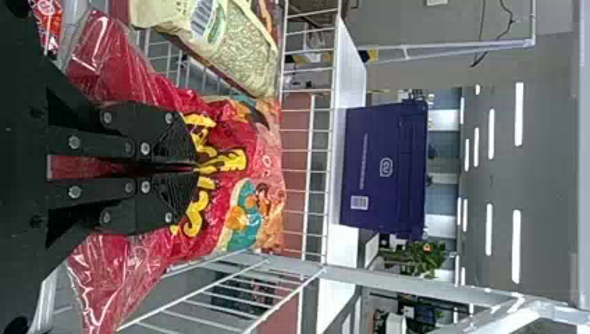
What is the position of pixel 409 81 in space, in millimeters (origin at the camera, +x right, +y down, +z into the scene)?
(904, -691, 2469)

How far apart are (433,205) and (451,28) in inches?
307.96

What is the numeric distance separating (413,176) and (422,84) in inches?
65.07

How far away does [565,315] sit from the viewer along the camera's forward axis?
28.0cm

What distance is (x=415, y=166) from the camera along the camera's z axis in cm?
113.5

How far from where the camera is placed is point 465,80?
2369mm

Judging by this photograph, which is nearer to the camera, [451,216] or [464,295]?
[464,295]

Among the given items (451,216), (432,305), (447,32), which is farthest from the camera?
(451,216)

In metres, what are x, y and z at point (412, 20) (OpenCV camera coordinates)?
(0.752, -0.969, 1.997)

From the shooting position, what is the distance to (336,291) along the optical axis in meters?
1.220

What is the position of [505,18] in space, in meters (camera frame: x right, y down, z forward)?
(1.218, -0.868, 1.768)

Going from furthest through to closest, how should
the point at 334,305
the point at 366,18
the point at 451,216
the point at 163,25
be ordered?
the point at 451,216 → the point at 366,18 → the point at 334,305 → the point at 163,25

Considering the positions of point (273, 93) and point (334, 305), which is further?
point (334, 305)

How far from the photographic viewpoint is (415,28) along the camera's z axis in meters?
1.984

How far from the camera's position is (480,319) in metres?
0.236

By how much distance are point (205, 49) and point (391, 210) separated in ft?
3.400

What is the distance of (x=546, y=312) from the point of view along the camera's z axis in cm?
28.1

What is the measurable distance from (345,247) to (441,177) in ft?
26.136

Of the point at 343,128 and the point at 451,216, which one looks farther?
the point at 451,216

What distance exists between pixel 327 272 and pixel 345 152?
94.0 cm

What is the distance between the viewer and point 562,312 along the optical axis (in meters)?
0.280

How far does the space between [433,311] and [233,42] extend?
862.7cm

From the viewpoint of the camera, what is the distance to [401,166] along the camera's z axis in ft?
3.802
